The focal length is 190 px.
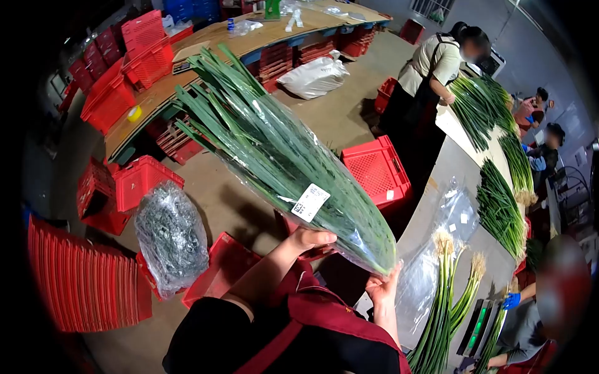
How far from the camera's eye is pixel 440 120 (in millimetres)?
1047

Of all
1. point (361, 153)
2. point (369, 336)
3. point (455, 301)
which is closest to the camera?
point (369, 336)

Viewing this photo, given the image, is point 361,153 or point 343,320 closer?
point 343,320

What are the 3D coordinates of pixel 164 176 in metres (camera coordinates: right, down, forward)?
(-1.146, -0.079, 1.128)

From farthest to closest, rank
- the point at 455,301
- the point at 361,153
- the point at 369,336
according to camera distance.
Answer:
the point at 361,153
the point at 455,301
the point at 369,336

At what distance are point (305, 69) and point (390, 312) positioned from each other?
2.19m

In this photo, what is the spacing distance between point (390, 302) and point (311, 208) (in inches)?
13.14

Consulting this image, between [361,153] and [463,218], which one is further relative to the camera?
[361,153]

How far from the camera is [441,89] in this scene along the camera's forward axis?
0.94 meters

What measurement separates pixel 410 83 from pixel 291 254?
129.8 centimetres

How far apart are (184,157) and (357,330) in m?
1.91

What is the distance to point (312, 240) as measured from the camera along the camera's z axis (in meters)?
0.28

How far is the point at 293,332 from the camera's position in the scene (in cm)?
19.1

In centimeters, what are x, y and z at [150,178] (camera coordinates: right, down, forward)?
(-110.0, -5.7, 93.4)

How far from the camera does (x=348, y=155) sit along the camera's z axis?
1.15 m

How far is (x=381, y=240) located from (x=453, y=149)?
1037 mm

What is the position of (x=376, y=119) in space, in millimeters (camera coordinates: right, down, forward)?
(692, -765, 1995)

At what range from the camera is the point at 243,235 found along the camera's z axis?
4.727 ft

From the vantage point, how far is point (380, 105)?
6.706ft

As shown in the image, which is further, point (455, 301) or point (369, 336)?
point (455, 301)

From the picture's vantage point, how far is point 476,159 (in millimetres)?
987

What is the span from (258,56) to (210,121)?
1377 mm

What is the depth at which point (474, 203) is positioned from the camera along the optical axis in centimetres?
84.6
